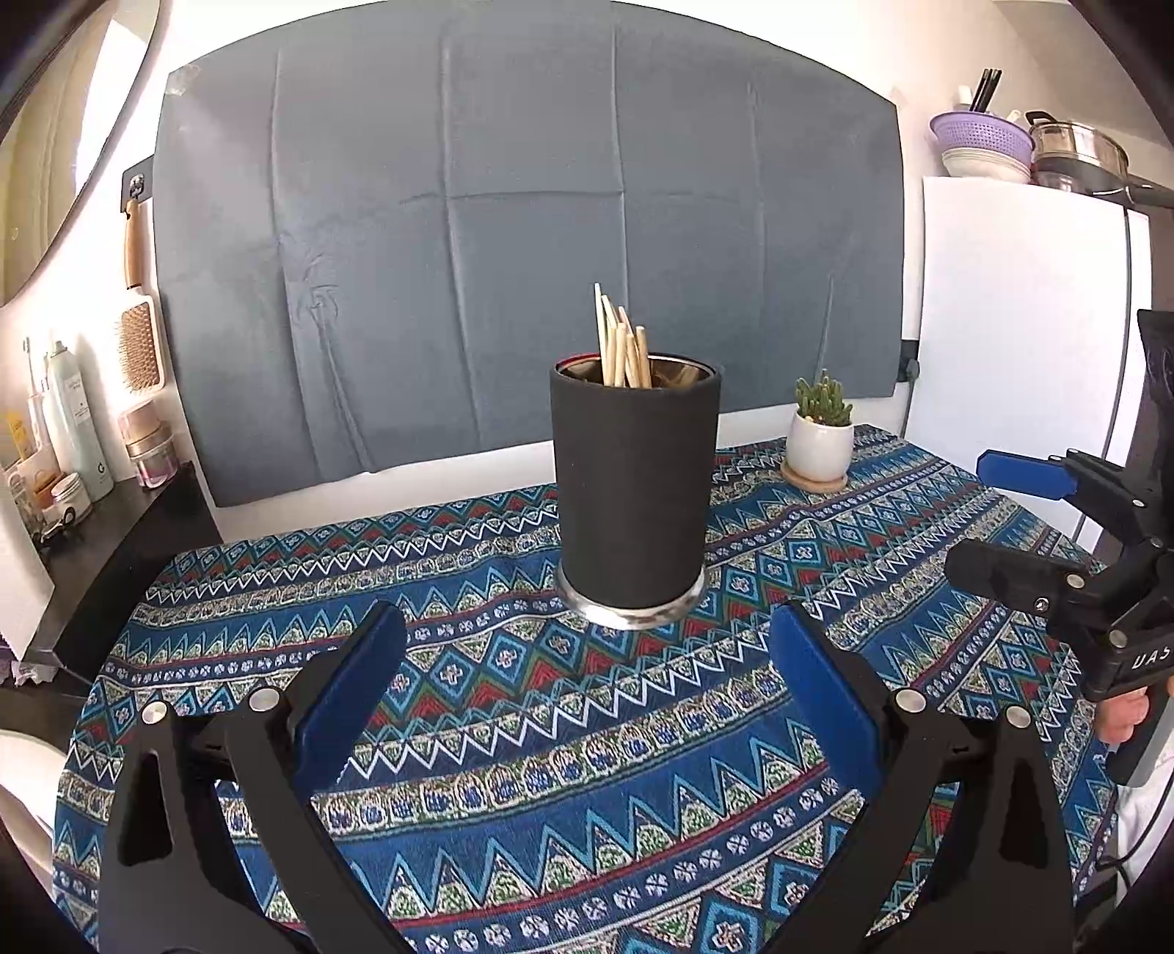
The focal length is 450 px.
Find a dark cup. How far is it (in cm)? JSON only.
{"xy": [633, 455], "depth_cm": 24.7}
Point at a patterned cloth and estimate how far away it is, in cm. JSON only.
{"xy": [548, 780], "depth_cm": 19.4}
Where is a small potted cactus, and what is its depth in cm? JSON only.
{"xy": [821, 428], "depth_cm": 42.1}
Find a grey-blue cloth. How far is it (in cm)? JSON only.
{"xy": [397, 197], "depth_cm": 38.6}
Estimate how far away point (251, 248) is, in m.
0.350
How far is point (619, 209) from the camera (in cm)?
46.6
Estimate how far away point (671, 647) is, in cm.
27.4
